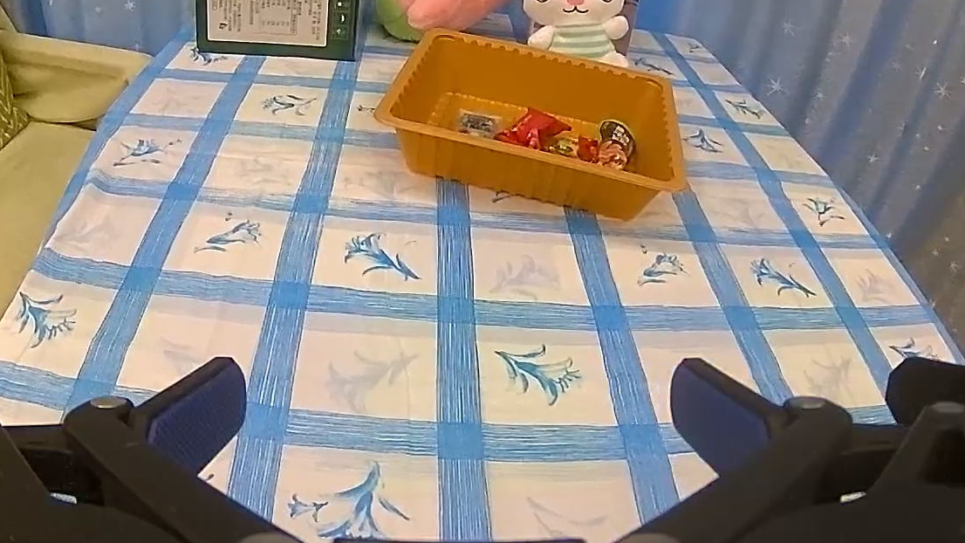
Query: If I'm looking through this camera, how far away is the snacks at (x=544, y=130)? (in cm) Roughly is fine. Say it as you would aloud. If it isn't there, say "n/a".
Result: Sixty-four centimetres
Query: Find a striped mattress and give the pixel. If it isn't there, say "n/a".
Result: n/a
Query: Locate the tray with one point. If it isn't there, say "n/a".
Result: (x=459, y=165)
